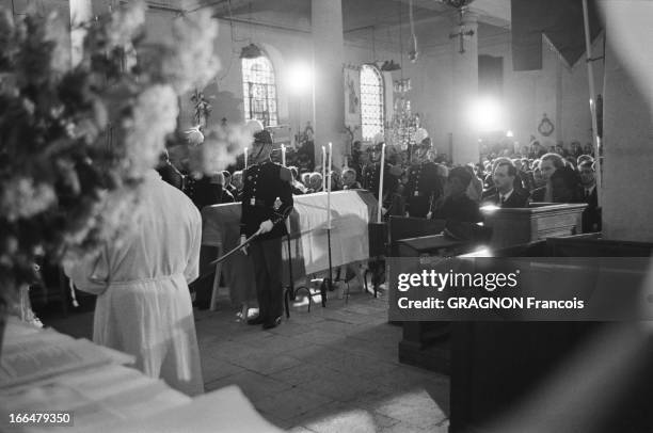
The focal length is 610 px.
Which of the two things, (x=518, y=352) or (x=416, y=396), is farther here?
(x=416, y=396)

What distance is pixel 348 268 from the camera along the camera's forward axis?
7680 mm

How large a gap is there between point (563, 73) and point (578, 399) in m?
23.2

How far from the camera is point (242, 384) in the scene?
448 centimetres

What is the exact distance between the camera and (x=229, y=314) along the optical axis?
21.5ft

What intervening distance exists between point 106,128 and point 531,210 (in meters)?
4.69

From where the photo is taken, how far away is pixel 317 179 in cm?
907

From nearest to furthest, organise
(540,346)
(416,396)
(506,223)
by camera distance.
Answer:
(540,346) < (416,396) < (506,223)

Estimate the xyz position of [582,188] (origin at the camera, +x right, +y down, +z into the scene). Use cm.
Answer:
(286, -32, 689)

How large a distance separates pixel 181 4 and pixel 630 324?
54.3 feet

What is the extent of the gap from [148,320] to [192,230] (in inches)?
17.5

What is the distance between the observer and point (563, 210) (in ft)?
18.8

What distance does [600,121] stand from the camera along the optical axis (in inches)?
412

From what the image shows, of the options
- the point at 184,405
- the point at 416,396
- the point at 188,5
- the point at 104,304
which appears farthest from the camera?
the point at 188,5

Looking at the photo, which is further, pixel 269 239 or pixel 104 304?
pixel 269 239

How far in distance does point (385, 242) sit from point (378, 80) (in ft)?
66.9

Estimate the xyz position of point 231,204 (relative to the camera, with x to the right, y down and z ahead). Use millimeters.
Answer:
(-985, -127, 6344)

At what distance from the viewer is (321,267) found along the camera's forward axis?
705cm

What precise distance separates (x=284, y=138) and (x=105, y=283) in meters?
19.8

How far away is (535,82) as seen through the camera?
995 inches

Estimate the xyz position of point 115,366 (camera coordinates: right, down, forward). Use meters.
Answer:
(-0.63, 0.45, 1.84)

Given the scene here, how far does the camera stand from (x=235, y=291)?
6234 mm

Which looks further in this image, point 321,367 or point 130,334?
point 321,367
